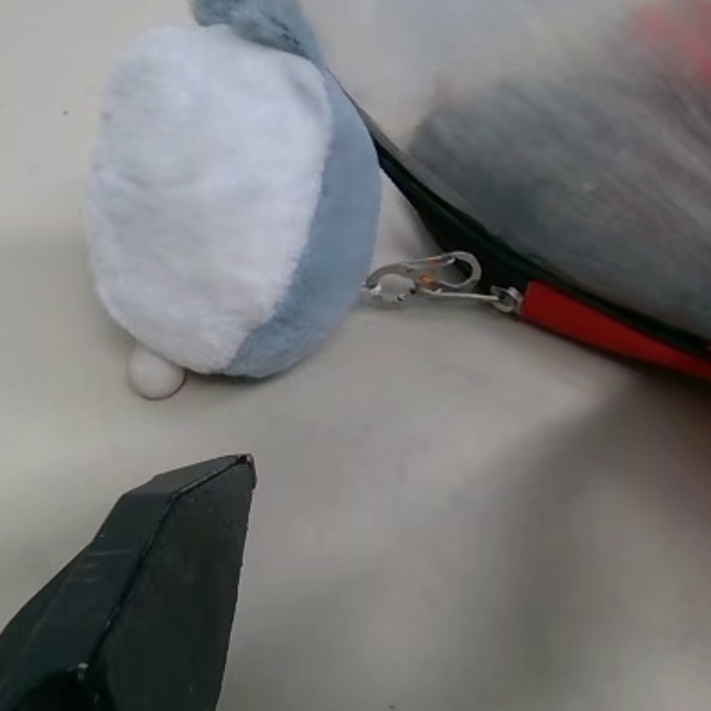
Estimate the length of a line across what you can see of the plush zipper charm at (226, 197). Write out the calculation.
Physical span ≈ 7.7 cm
Edge pixels: (161, 27), (292, 367)
Apparent span = √((292 − 161)² + (367 − 27)²) = 364 px
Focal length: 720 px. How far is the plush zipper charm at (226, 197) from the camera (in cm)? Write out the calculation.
Distance = focal length × physical span ÷ apparent span = 720 × 7.7 ÷ 364 = 15.2 cm
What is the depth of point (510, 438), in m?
0.17
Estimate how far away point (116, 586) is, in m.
0.07
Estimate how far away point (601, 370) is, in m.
0.19
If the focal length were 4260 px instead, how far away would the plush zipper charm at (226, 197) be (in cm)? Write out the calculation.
Distance = focal length × physical span ÷ apparent span = 4260 × 7.7 ÷ 364 = 90.1 cm
